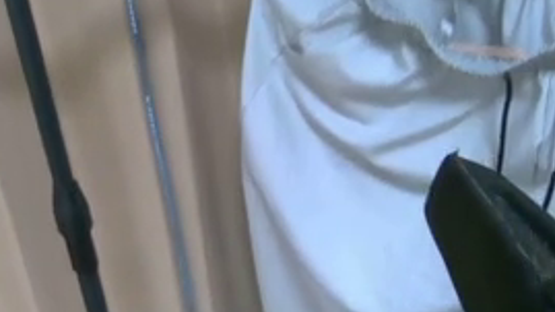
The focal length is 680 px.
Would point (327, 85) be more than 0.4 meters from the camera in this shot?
yes
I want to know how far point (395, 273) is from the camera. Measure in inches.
24.8 inches
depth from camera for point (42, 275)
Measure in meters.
0.868 meters
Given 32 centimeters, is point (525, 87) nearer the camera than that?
no
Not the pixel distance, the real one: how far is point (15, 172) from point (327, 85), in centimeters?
41.3 centimeters
